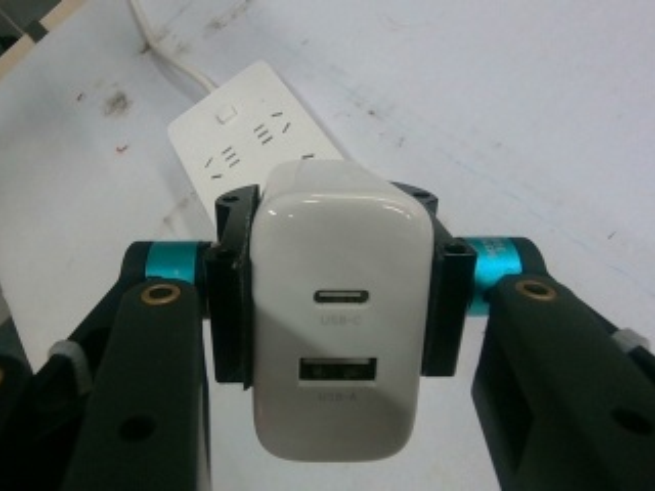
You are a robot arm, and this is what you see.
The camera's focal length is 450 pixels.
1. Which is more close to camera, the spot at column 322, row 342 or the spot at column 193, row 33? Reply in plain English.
Looking at the spot at column 322, row 342 and the spot at column 193, row 33, what sits nearer the lens is the spot at column 322, row 342.
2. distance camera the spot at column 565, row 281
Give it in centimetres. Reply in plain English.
The distance between the lens and the spot at column 565, row 281 is 23.0 cm.
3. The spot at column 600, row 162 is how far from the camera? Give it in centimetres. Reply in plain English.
The spot at column 600, row 162 sits 24.9 cm from the camera.
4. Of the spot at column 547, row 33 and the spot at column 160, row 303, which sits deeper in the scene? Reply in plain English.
Given the spot at column 547, row 33 and the spot at column 160, row 303, the farther one from the lens is the spot at column 547, row 33.
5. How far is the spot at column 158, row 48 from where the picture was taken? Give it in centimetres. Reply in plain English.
Measured from the camera, the spot at column 158, row 48 is 39.2 cm away.
